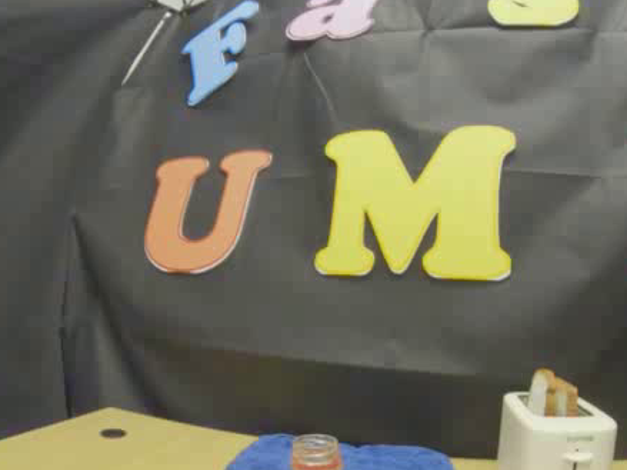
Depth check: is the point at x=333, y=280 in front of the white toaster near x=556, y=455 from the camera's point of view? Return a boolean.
False
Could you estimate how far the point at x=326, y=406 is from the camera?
81.9 cm
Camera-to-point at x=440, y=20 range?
91.4 cm
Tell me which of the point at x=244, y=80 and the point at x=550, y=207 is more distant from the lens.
The point at x=244, y=80
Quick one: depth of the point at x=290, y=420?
85.5 cm
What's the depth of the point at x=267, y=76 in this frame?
110.5 cm
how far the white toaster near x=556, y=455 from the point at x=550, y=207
45.4 cm
